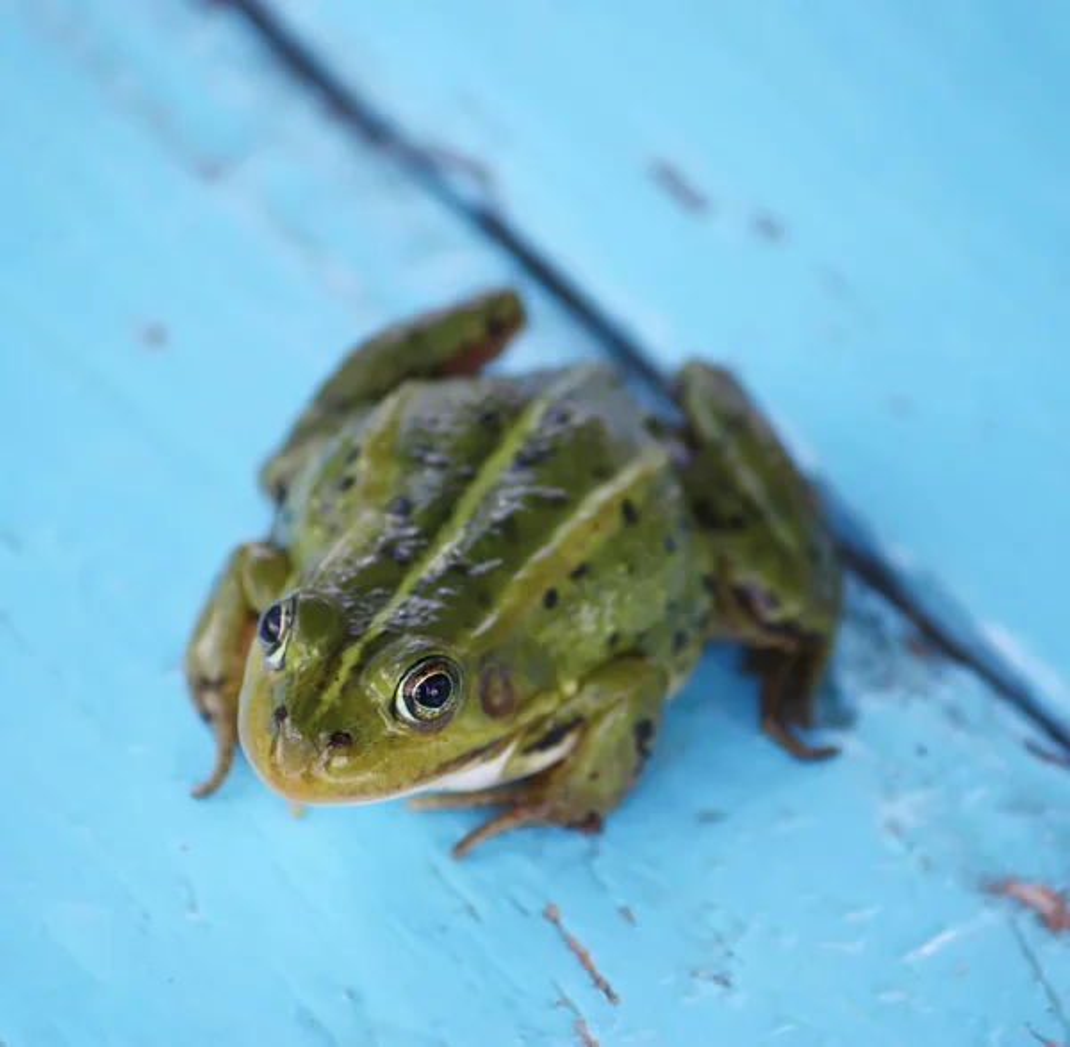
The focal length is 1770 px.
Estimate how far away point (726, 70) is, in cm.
22.0
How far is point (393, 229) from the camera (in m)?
0.210
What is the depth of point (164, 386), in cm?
18.7
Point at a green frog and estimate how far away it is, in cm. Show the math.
Position in the image: (507, 578)
Edges: (186, 659), (817, 514)
Size in the image = √((817 - 186)² + (659 - 514)²) = 647 px
Actual size ≈ 5.8 cm
Depth = focal length × actual size / size in the image = 1770 × 5.8 / 647 = 15.9 cm
